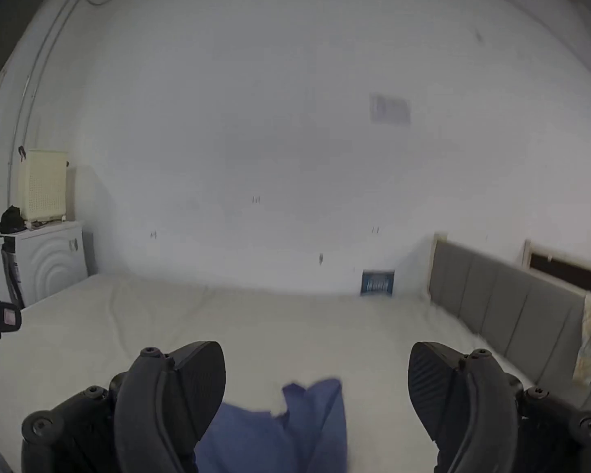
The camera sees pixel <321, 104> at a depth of 41.7 inches.
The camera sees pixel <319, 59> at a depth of 39.9 inches.
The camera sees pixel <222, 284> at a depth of 47.9 inches.
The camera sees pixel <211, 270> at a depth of 47.9 inches.
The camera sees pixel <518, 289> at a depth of 17.2 inches.
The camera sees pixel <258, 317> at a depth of 34.5 inches.
